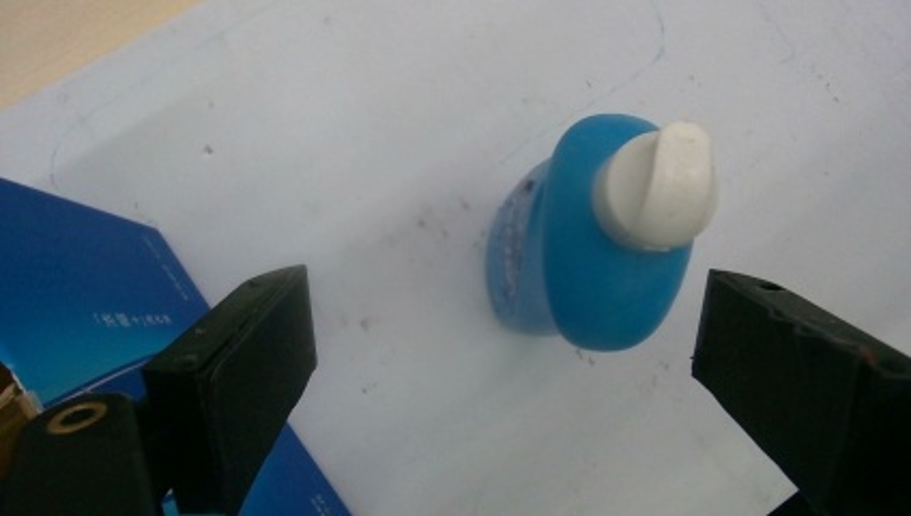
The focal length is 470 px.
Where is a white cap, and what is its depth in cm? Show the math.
Pixel: (656, 183)
Endpoints: (655, 132), (655, 248)
Span in pixels = 248 − 132 = 116 px
Physical span ≈ 3.1 cm
Distance = focal length × physical span / span in pixels = 470 × 3.1 / 116 = 12.6 cm
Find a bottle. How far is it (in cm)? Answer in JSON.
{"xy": [604, 213], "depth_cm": 13.3}
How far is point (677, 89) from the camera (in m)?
0.335
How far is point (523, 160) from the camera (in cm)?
32.2
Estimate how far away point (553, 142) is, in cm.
32.5
